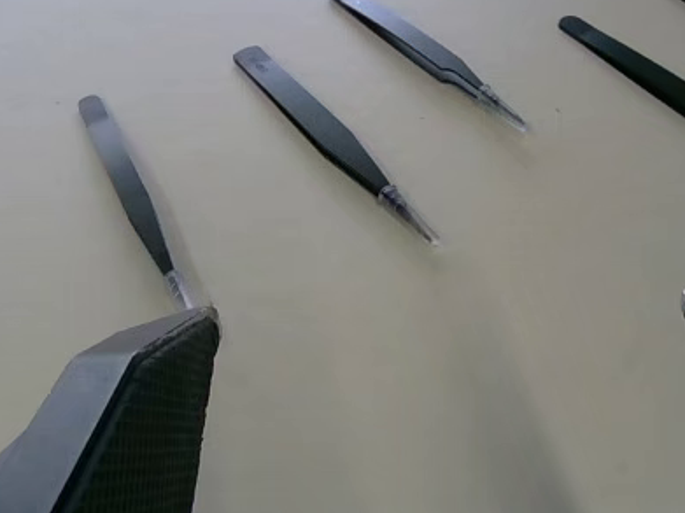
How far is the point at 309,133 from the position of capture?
0.745ft

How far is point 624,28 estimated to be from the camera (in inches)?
9.92

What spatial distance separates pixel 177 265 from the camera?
198 mm

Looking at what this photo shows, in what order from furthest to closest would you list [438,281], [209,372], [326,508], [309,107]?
[309,107] → [438,281] → [326,508] → [209,372]

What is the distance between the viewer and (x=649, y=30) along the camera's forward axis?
24.9 cm

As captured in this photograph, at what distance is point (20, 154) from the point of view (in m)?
0.242

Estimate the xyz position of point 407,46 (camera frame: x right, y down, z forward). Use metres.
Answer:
(0.024, -0.077, 0.254)

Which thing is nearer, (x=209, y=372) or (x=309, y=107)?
(x=209, y=372)

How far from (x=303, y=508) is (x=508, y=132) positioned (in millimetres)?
135

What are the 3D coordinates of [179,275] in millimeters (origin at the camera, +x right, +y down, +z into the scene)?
(-45, 5, 195)

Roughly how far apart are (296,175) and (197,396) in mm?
132

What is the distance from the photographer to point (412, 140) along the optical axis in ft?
0.733

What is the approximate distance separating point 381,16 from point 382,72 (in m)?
0.033

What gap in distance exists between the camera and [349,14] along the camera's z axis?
27.8 centimetres

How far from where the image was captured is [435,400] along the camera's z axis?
16.1 cm

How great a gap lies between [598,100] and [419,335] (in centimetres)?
11.1

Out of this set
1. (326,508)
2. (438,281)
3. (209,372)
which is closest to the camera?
(209,372)

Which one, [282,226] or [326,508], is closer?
[326,508]

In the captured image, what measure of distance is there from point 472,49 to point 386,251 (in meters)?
0.102

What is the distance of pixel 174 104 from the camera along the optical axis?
25.1 centimetres

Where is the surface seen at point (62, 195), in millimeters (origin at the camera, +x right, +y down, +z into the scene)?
(-88, -19, 224)

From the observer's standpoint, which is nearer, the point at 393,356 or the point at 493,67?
the point at 393,356

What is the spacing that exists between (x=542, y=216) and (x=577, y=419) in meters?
0.064
